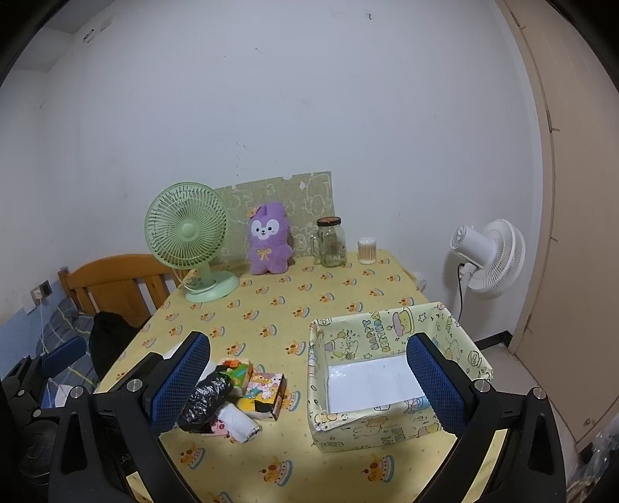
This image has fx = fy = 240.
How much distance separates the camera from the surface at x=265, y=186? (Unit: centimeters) 72.6 centimeters
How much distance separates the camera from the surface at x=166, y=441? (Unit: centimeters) 22.4 centimeters
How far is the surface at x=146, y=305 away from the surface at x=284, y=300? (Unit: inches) 29.2 inches
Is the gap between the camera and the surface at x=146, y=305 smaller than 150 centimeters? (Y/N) Y
